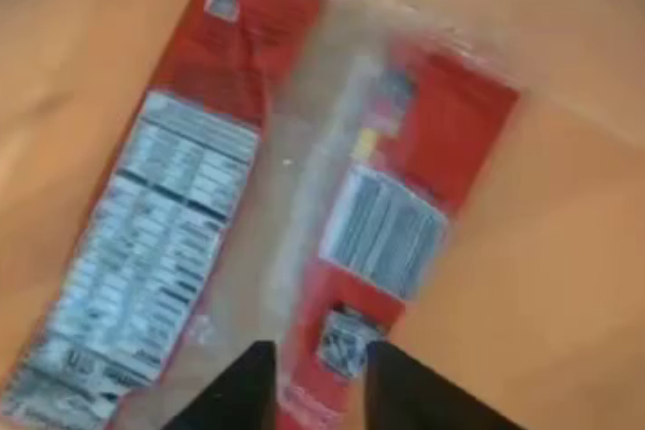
Prompt: the depth at the spot at (x=588, y=301)?
Response: 0.183 m.

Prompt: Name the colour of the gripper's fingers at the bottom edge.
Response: black

Prompt: Should the jaws be shifted right to match up with the spot at (x=588, y=301)?
Response: Yes.

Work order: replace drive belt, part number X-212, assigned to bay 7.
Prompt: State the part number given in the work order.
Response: The part number is X-212.

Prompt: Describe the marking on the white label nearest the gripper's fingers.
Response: dark parallel stripes, like a barcode

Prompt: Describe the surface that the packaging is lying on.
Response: a plain orange-tan surface

